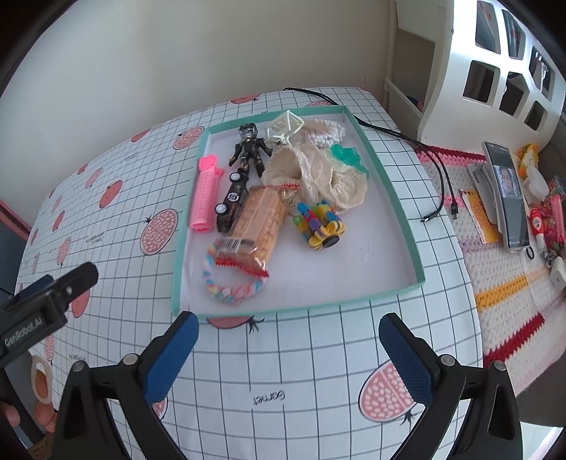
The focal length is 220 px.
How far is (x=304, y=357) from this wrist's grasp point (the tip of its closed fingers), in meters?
0.075

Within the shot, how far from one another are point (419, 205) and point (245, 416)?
294mm

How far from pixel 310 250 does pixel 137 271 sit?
0.221 m

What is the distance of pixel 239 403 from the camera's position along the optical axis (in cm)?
16.0

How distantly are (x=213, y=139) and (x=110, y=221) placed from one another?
0.232 metres

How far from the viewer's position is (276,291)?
0.200m

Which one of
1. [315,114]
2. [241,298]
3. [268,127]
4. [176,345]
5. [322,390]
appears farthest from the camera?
[315,114]

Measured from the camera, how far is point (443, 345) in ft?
0.513

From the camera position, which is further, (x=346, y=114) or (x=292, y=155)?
(x=346, y=114)

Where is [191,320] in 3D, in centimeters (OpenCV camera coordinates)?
(-4.6, 3.4, 9.3)

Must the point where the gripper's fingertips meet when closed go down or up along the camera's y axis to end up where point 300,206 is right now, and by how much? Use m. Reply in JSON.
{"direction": "up", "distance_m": 0.075}

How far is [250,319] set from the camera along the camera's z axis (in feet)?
0.638

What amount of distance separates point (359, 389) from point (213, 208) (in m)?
0.244

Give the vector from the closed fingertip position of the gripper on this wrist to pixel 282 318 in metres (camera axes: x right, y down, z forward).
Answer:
(-0.005, 0.026, 0.063)

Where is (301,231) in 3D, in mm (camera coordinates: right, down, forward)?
(13, -16, 202)

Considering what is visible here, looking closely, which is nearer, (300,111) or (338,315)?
(338,315)

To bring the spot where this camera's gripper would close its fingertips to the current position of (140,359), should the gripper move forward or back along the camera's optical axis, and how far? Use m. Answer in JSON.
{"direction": "back", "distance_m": 0.069}

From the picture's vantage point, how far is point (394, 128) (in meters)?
0.291

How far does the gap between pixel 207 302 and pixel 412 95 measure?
639mm

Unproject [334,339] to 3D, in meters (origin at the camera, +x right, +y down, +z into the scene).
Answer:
(0.042, 0.079, 0.178)

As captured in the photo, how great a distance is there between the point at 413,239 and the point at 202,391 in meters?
0.247

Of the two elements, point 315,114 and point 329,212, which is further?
point 315,114

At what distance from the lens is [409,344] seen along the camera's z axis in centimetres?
7.2

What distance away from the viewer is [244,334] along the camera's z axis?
189 mm

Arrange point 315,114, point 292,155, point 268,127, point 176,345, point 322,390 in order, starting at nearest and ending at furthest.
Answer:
point 176,345, point 322,390, point 292,155, point 268,127, point 315,114

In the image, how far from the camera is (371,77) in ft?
1.289

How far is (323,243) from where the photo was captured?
7.64 inches
